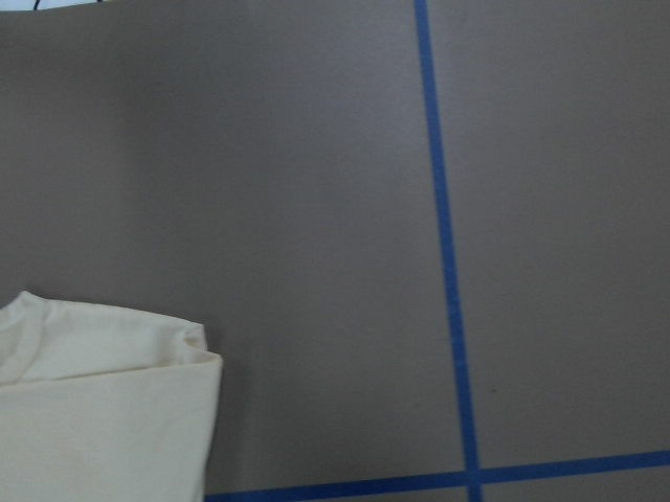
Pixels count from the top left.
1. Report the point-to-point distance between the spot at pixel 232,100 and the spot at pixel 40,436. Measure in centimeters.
29.0
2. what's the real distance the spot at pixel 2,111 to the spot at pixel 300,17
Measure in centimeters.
25.9
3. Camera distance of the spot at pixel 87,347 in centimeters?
35.6
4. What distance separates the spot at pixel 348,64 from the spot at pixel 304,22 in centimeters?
5.2
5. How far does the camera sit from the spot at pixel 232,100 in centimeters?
39.4
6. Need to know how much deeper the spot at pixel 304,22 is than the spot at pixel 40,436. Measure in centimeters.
5.5
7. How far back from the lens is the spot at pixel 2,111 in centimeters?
39.8
